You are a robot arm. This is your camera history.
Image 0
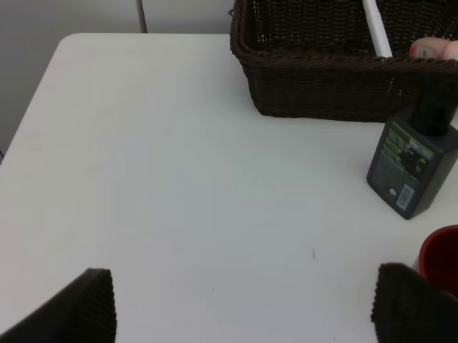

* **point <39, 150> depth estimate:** 19.5 in
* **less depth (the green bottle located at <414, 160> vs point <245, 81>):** The green bottle located at <414, 160>
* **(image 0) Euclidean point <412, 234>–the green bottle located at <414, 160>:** 3.2 in
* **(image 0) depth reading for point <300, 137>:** 20.0 in
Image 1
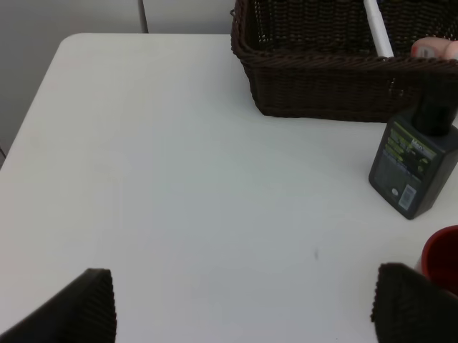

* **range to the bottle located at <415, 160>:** 15.2 in
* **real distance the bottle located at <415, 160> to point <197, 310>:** 9.1 in
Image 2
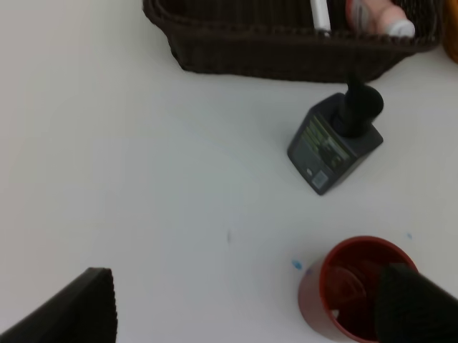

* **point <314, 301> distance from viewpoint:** 13.2 in
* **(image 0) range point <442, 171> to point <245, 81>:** 11.1 in
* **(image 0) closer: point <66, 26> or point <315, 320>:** Point <315, 320>
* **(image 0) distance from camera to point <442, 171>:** 15.0 in
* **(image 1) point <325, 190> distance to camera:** 18.0 in
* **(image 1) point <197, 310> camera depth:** 14.8 in
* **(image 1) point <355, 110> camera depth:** 19.9 in
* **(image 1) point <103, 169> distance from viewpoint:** 18.9 in
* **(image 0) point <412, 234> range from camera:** 16.7 in
